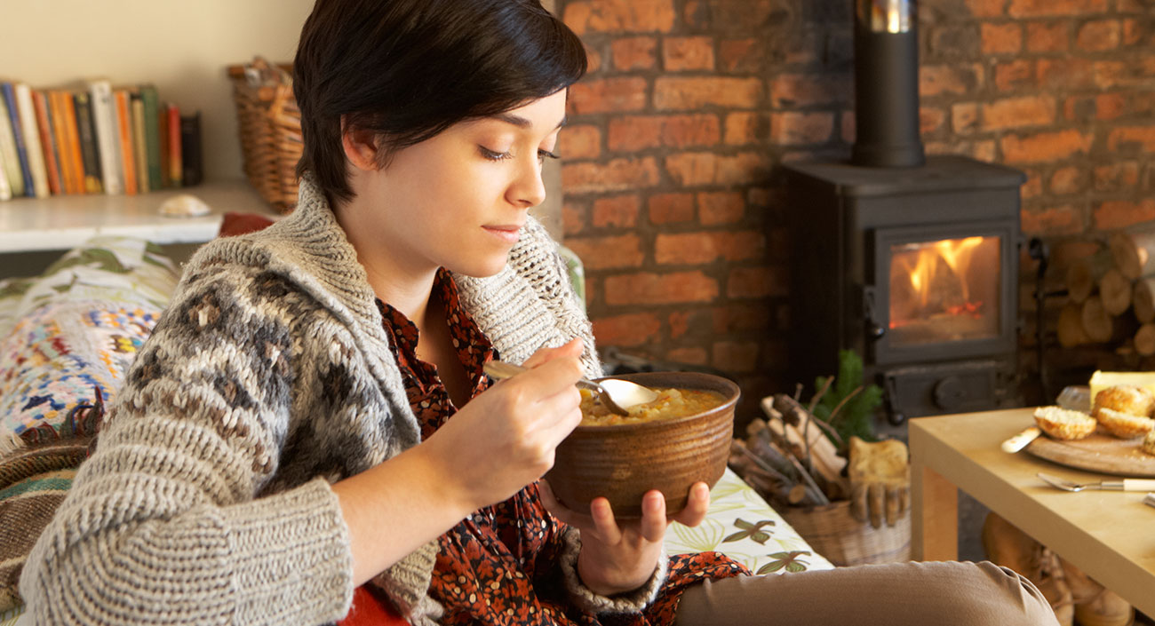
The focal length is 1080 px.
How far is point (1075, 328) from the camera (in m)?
3.051
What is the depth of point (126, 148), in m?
2.834
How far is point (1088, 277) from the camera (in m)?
2.979
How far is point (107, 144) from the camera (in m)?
2.809
